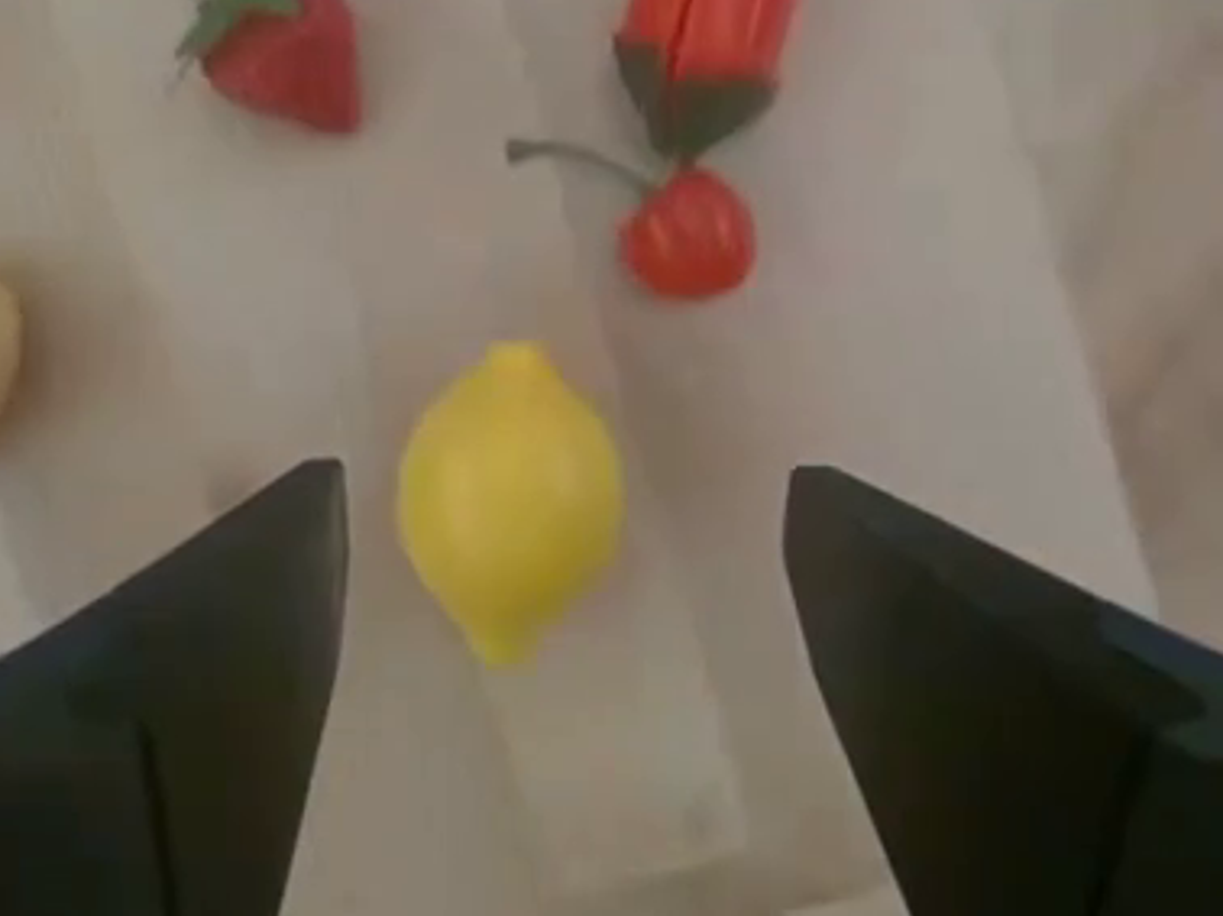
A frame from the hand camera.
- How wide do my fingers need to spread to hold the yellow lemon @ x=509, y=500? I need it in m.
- Just about 0.045 m.
